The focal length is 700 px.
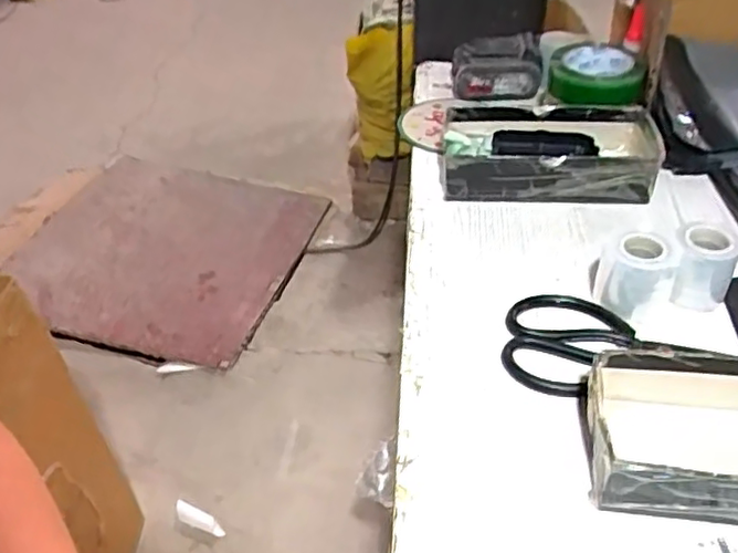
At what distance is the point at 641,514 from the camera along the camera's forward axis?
1.538 feet

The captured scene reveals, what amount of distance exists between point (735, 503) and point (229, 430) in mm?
1255

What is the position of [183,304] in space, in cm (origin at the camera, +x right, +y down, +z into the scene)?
(-48.0, 7.3, 181.0)

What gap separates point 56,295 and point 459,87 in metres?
1.259

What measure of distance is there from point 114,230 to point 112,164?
1.281 ft

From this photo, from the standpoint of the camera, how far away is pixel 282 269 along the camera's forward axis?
6.261ft

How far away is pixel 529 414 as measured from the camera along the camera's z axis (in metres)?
0.532

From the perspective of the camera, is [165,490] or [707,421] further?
[165,490]

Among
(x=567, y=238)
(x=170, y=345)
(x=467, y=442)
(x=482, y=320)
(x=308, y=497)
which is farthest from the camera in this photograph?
(x=170, y=345)

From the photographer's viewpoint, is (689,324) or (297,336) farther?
(297,336)

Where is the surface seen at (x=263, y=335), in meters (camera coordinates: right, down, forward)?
(-0.255, 0.143, 1.687)

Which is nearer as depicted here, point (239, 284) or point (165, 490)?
point (165, 490)

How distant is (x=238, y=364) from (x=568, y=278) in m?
1.124

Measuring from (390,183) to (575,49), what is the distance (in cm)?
117.1

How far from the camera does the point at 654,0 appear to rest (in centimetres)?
82.3

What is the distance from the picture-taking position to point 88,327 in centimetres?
167.7

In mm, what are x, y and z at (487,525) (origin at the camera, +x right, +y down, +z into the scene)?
(80, 168, 470)

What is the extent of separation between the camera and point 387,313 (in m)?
1.803

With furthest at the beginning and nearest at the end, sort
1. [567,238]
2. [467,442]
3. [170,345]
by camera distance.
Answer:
[170,345]
[567,238]
[467,442]

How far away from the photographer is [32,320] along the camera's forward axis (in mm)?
1010

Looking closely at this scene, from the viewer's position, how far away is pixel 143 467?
4.897 ft

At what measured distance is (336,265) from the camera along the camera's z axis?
6.421 feet

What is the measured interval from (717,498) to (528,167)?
38.1 centimetres
